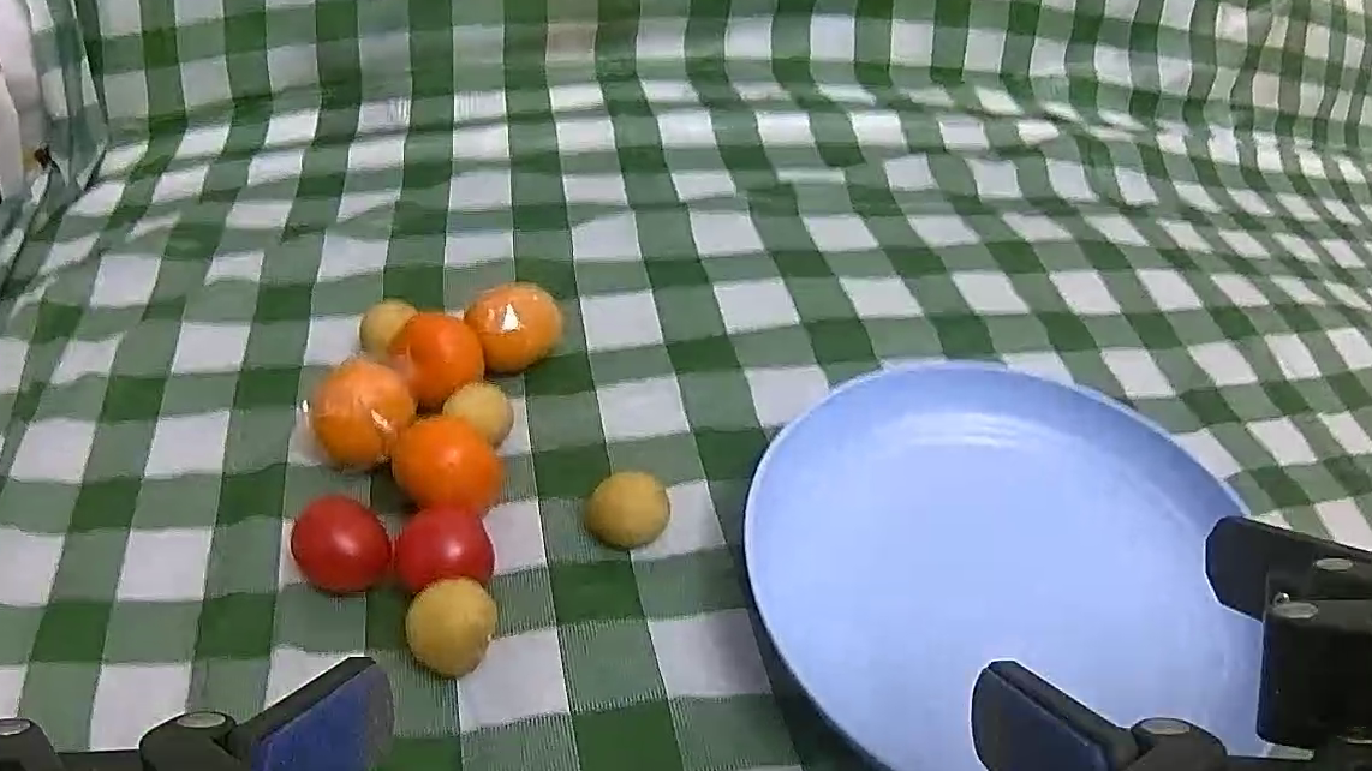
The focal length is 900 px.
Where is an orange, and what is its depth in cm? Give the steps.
Pixel: (442, 460)
Edge pixels: (394, 458), (502, 467)
Size in the image = √((502 - 394)² + (467 - 458)²) = 108 px
Real size ≈ 3.7 cm
Distance = focal length · real size / size in the image = 900 · 3.7 / 108 = 30.8 cm
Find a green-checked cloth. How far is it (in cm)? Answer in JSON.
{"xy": [829, 16], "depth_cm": 57.3}
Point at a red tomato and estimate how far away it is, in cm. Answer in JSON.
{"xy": [341, 548], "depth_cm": 26.4}
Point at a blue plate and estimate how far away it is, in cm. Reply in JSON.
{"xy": [942, 520], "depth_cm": 31.4}
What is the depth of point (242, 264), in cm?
39.2
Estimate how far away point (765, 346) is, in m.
0.382
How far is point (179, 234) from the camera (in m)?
0.400
